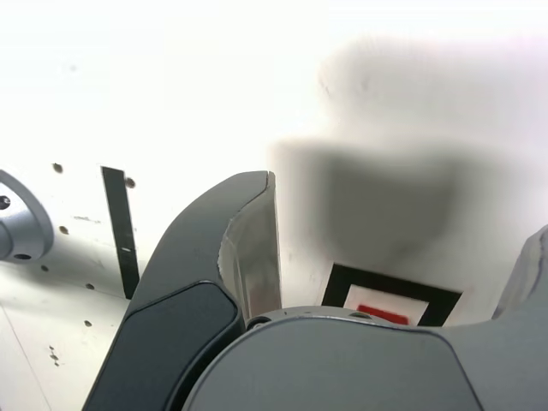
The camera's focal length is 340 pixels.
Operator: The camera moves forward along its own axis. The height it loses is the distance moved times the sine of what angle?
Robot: 57°
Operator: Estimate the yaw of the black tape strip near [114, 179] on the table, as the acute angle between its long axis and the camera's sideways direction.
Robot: 84°
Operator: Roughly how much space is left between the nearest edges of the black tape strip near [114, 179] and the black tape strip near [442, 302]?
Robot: 17.1 centimetres
